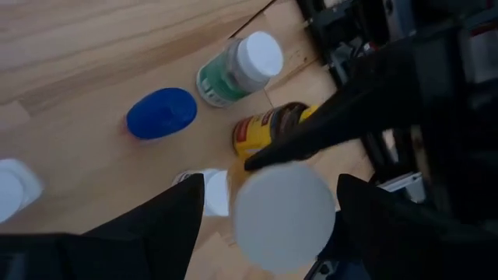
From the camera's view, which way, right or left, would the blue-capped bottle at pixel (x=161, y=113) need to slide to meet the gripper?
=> Right
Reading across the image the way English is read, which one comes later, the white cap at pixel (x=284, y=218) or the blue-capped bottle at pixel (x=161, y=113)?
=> The white cap
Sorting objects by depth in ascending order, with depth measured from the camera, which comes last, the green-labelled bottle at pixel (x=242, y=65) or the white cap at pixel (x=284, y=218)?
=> The green-labelled bottle
